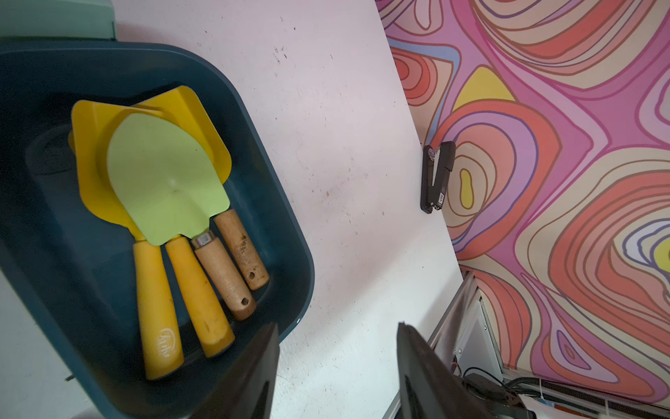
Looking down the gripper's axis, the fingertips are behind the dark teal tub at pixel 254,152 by six inches.
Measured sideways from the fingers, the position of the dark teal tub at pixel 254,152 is three inches to the left.
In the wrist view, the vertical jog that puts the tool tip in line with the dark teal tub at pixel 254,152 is one inch up.
